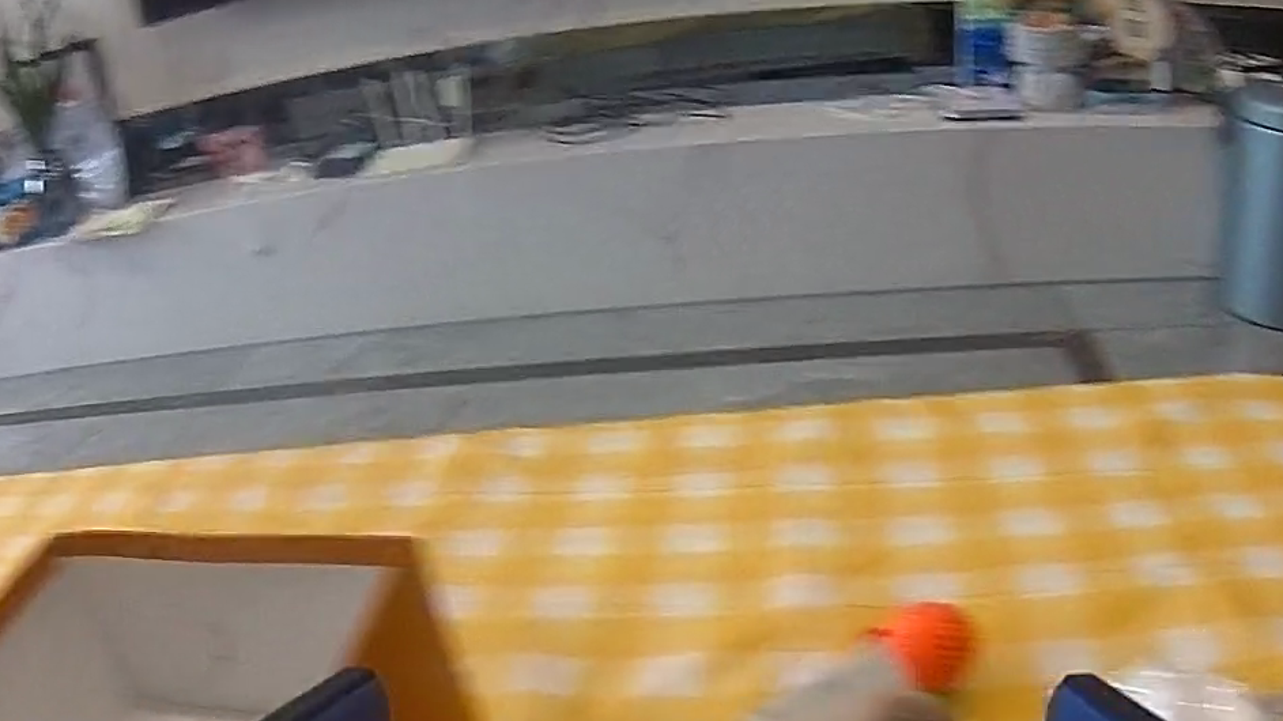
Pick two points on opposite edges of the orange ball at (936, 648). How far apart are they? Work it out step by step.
Real size ≈ 3.9 cm
Opposite edges: (898, 609), (963, 676)
Apparent size = √((963 − 898)² + (676 − 609)²) = 93 px
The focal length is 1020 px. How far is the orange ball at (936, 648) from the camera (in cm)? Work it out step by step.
Depth = focal length × real size ÷ apparent size = 1020 × 3.9 ÷ 93 = 42.8 cm
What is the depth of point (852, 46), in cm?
175.8
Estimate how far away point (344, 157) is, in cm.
179.3
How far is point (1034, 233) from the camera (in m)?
1.661
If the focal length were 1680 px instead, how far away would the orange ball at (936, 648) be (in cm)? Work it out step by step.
Depth = focal length × real size ÷ apparent size = 1680 × 3.9 ÷ 93 = 70.5 cm
